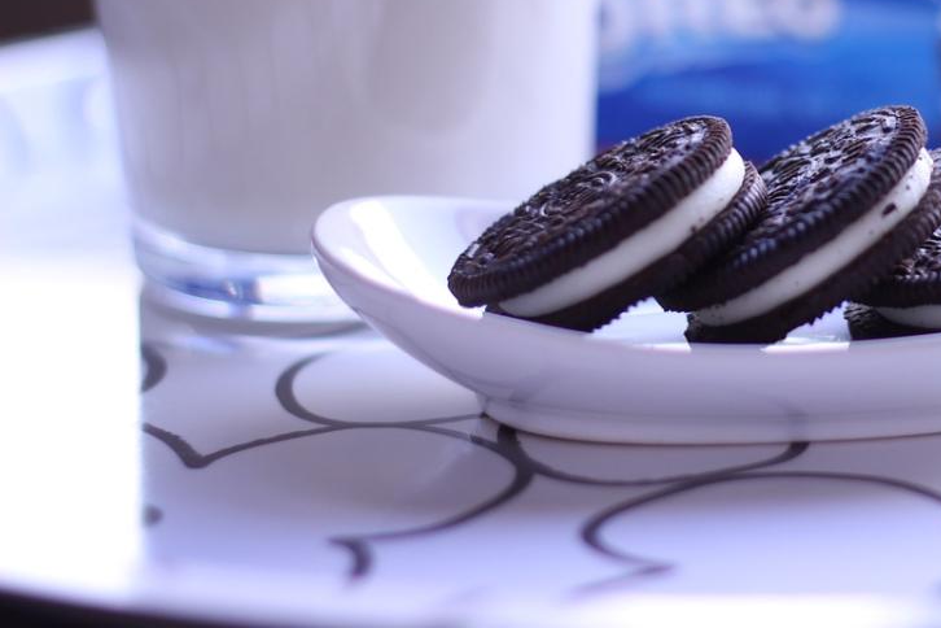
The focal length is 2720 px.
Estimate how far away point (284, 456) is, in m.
0.38
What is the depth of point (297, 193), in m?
0.43
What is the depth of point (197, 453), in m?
0.38
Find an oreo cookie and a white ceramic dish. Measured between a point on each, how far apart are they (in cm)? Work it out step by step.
Oreo cookie: at (616, 229), depth ≈ 35.6 cm
White ceramic dish: at (787, 373), depth ≈ 36.3 cm
Gap in the image plane ≈ 3.0 cm
Depth gap = 36.3 − 35.6 = 0.7 cm
Total distance = √(gap in the image plane² + depth gap²) = √(3.0² + 0.7²) = 3.1 cm
